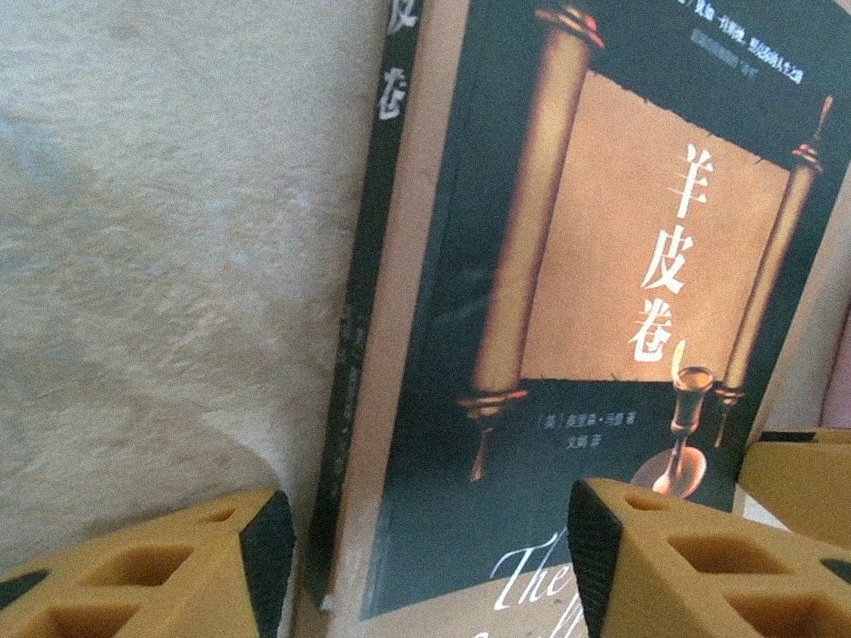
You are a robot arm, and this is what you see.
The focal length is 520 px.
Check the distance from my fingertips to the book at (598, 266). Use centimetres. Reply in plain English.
Something like 5.5 centimetres.

